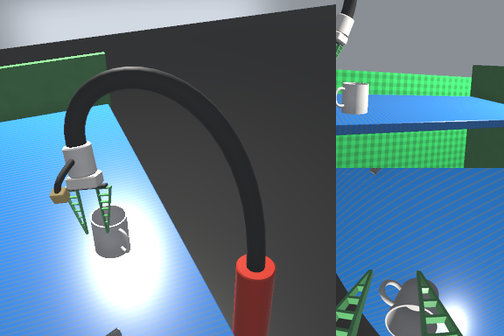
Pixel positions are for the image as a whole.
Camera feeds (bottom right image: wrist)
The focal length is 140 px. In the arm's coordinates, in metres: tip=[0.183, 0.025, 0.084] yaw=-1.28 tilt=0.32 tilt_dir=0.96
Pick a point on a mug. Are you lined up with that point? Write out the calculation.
Mug: at (407, 315)
Spot straight below the gripper: (413, 246)
Offset right in the picture ≈ -0.004 m
Offset up in the picture ≈ -0.144 m
Picture right, in the arm's axes = (cos(yaw), sin(yaw)) = (cos(-1.28), sin(-1.28)) = (0.287, -0.958)
Picture up, in the arm's axes = (-sin(yaw), cos(yaw)) = (0.958, 0.287)
Move = offset right × picture right + offset up × picture up = -0.004 × (0.287, -0.958) + (-0.144) × (0.958, 0.287) = (-0.139, -0.037) m
New position = tip + move = (0.183, 0.025) + (-0.139, -0.037) = (0.044, -0.012) m
Distance to move = √((-0.139)² + (-0.037)²) = 0.144 m
Lined up (within 0.02 m)? 0.144 ≥ 0.02, so no
